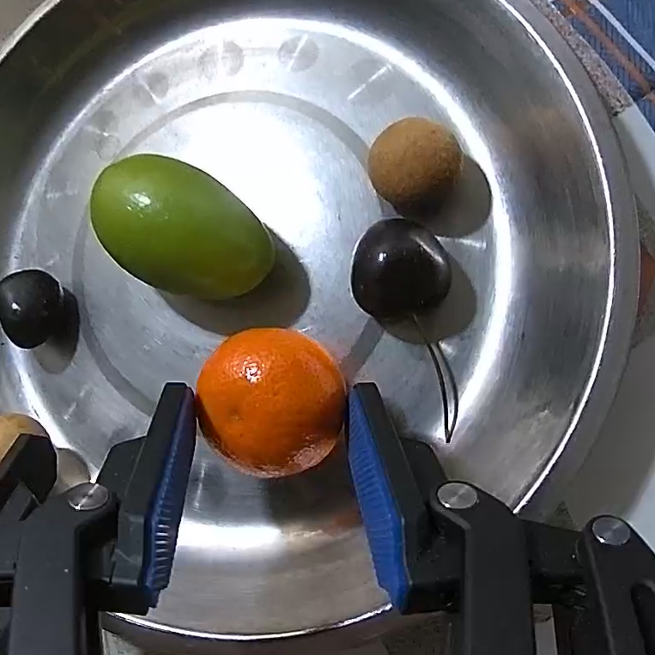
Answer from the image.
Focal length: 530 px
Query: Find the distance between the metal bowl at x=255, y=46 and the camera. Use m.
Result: Around 0.178 m
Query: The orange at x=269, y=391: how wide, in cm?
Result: Around 3.3 cm
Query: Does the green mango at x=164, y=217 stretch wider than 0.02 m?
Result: Yes
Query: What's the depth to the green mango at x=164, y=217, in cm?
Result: Around 13.9 cm
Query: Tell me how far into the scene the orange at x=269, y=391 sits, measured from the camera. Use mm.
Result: Around 112 mm
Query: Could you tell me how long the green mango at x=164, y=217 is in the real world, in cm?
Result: Around 5.6 cm
